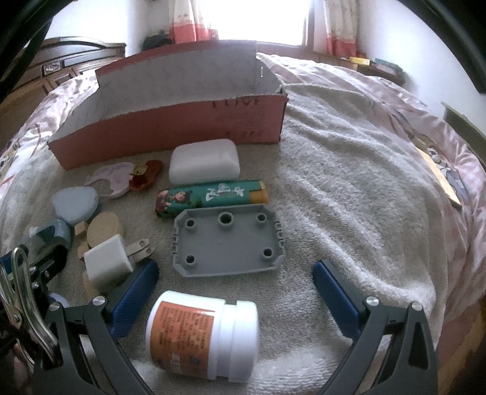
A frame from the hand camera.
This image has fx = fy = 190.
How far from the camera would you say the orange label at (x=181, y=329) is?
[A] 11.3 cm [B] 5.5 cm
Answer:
B
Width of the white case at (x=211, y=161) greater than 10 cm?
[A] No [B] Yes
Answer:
A
